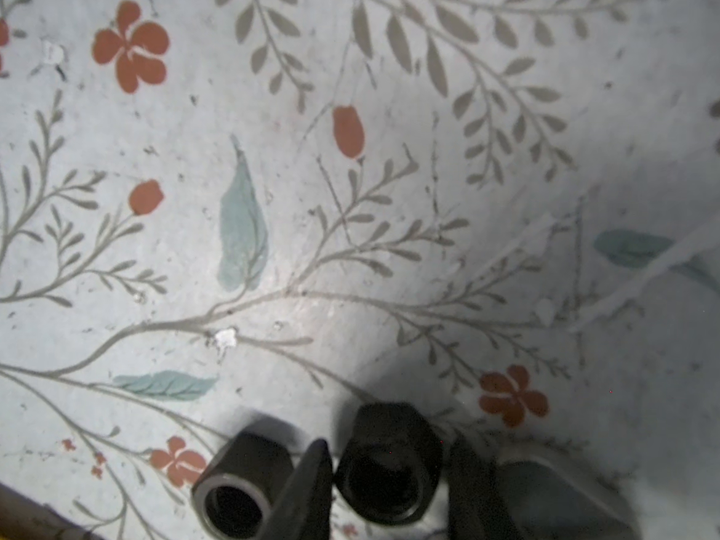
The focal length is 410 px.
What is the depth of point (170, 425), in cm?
10.8
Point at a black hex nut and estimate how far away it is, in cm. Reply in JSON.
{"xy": [392, 459], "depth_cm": 9.2}
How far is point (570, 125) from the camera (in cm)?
7.5
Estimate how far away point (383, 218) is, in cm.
8.5
